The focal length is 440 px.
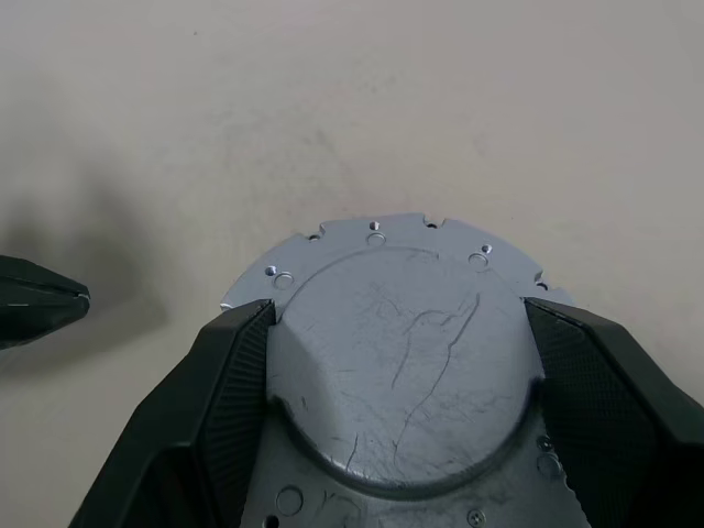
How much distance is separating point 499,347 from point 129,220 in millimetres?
149

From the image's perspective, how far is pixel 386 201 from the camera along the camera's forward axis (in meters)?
0.175

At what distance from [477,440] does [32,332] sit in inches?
4.51

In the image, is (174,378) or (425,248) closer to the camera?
(174,378)

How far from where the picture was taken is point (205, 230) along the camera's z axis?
16.9 centimetres

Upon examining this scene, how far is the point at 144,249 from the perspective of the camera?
0.163m

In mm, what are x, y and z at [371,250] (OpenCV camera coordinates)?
(6, -4, 108)

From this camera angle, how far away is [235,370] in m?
0.073

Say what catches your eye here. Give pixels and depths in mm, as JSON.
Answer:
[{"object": "lid", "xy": [407, 351], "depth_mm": 89}]

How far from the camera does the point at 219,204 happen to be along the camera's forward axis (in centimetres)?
17.7

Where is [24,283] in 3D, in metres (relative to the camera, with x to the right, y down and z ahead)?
(-0.089, 0.005, 0.118)

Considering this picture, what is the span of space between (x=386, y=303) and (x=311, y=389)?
0.99 inches

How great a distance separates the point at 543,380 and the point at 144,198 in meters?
0.163

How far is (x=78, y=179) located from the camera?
0.618ft

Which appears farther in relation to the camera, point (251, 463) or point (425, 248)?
point (425, 248)

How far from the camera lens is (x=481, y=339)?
0.299 feet

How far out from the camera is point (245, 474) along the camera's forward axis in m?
0.075

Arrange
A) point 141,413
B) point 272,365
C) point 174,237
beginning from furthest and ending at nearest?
point 174,237 → point 272,365 → point 141,413
